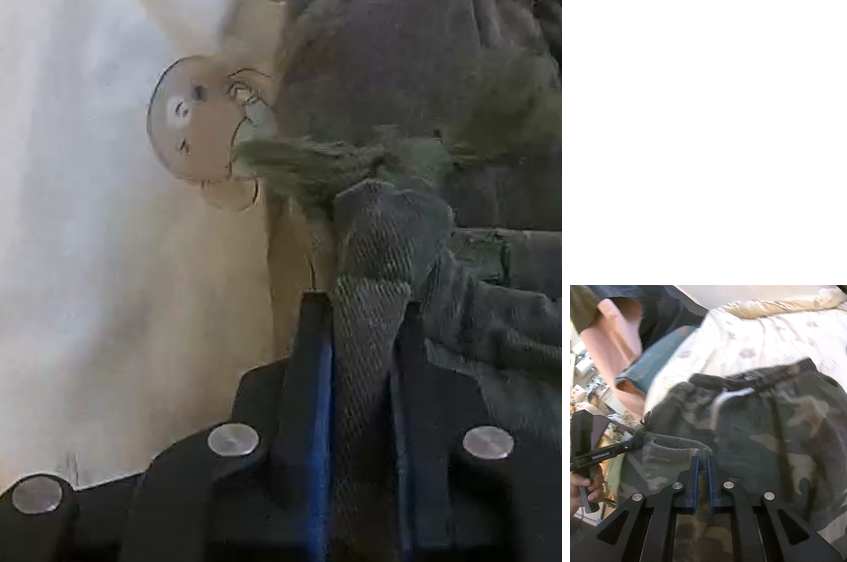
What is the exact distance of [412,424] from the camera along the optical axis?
0.08 metres

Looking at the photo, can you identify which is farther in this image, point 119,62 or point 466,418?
point 119,62

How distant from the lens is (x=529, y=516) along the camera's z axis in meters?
0.06

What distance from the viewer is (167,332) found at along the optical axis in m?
0.18

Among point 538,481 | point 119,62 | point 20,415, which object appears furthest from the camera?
point 119,62

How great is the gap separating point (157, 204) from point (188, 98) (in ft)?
0.13

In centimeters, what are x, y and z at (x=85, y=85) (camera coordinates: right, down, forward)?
(-6.0, -5.6, 17.8)

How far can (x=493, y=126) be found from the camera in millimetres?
175

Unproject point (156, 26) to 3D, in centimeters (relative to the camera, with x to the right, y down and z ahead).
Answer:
(-4.3, -8.3, 19.7)

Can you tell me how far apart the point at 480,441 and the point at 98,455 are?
11.4 cm

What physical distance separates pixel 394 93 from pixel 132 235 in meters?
0.08

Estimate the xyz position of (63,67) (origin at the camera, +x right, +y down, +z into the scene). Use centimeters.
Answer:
(-6.6, -6.0, 17.3)

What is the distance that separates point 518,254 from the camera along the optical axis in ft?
0.56

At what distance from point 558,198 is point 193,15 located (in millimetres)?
138

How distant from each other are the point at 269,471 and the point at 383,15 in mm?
131

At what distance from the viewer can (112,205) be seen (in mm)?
179

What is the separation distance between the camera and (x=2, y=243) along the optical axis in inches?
6.18

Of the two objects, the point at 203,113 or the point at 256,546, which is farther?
the point at 203,113

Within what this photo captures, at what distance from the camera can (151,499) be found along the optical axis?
7.2 cm

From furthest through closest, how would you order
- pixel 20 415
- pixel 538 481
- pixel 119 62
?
pixel 119 62 > pixel 20 415 > pixel 538 481

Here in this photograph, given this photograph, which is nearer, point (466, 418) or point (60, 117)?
point (466, 418)

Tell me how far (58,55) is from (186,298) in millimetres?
81

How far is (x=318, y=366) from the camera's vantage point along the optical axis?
94 millimetres
